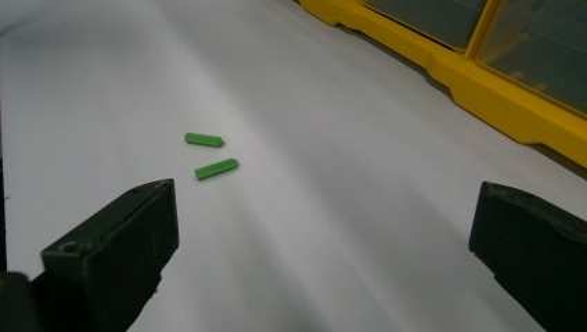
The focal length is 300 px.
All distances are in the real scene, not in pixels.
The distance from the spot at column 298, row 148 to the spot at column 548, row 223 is 139 millimeters.
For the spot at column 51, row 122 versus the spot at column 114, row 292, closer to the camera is the spot at column 114, row 292.
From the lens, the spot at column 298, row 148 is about 193 millimeters away.
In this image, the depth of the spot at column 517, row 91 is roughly 181 millimeters.
